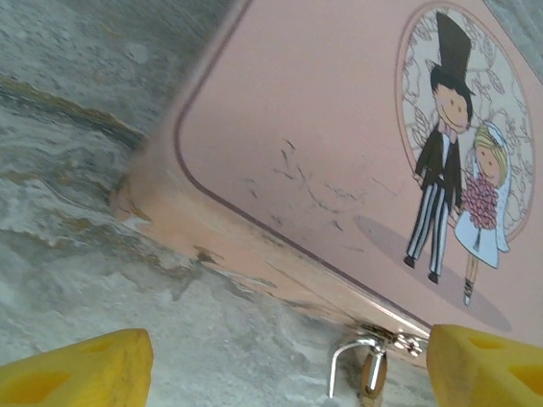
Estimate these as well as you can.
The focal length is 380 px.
| sensor-to-padlock at (373,381) distance | 8.2 inches |
| the point at (126,367) compared to the point at (51,307), nearer | the point at (126,367) |
| range the padlock at (373,381) to the point at (126,367) | 6.7 inches |
| depth at the point at (78,288) | 6.0 inches |
| distance camera to the point at (206,211) | 3.9 inches |
| the point at (444,256) camera range | 5.8 inches |
| the point at (244,103) camera distance | 4.2 inches |
| the point at (39,337) z-depth | 5.6 inches |
